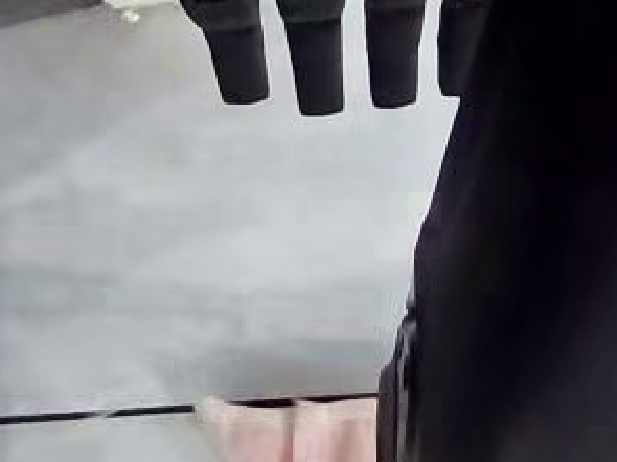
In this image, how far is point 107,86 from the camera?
1.096 ft

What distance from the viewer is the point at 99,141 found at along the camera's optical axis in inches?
13.33

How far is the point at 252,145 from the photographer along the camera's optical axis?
31.9 centimetres

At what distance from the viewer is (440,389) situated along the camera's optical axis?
60 millimetres

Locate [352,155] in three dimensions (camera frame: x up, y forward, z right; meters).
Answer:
(0.037, 0.308, 0.022)

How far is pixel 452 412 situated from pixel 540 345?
1.3 cm

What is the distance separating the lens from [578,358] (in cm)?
4.9

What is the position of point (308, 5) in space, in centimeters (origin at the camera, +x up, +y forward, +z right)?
(4.5, 12.2, 0.0)

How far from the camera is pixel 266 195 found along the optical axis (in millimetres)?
320

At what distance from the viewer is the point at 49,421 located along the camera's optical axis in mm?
370

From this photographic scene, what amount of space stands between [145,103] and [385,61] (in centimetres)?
21.1

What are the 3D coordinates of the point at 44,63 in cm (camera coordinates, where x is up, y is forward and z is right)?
(9.1, 34.1, -14.3)

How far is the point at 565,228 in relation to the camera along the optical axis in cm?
4.6

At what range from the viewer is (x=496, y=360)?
0.176 feet
